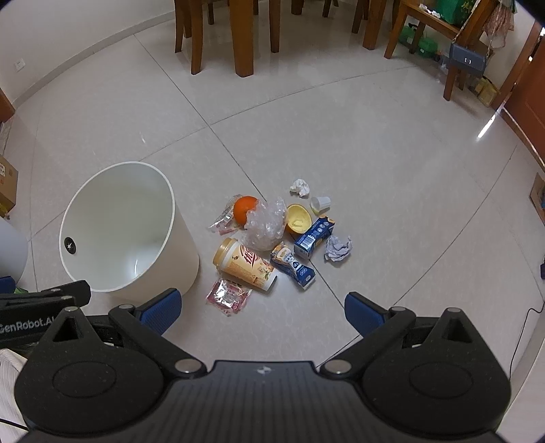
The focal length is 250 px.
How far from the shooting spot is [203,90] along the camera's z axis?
0.879 m

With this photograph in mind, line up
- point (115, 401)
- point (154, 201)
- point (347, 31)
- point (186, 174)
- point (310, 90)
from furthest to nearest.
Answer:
point (347, 31) → point (310, 90) → point (186, 174) → point (154, 201) → point (115, 401)

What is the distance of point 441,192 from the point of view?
2.281ft

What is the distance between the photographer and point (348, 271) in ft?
1.975

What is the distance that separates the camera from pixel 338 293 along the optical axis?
0.581 metres

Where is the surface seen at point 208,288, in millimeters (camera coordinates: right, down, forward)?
(-130, 122, 580)

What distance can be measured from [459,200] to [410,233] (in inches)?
11.54

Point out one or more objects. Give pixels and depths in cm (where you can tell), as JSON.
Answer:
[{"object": "red wrapper", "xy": [228, 295], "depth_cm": 57.0}, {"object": "door", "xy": [525, 102]}, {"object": "yellow bowl", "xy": [299, 218], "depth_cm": 62.5}, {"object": "tan drink cup", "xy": [244, 264], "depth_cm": 53.8}, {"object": "empty white bin", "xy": [102, 191], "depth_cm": 42.8}]

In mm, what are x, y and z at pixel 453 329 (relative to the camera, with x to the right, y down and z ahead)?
(71, 35, 70)

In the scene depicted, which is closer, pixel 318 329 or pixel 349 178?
pixel 318 329

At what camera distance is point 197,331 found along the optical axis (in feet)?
1.783

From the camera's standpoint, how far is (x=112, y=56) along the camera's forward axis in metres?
1.116

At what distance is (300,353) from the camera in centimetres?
52.5

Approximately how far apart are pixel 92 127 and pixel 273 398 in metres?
1.189

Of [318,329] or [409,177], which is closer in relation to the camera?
[318,329]

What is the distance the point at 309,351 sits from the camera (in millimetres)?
527

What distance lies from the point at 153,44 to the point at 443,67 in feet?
6.276

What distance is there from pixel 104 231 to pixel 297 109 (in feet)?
2.417
